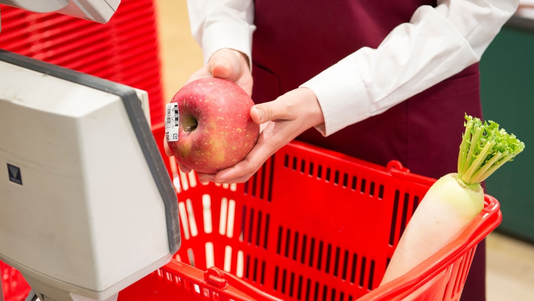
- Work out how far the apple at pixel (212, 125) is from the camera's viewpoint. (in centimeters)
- 81.3 centimeters.
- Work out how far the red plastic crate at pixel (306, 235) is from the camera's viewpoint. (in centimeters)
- 101.5 centimeters.
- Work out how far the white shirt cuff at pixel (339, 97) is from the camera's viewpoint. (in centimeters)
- 87.6 centimeters.
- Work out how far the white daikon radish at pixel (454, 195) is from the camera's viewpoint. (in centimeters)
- 82.4 centimeters.
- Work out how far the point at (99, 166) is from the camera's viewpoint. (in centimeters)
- 65.4 centimeters.
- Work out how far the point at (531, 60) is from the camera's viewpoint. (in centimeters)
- 134.8 centimeters.
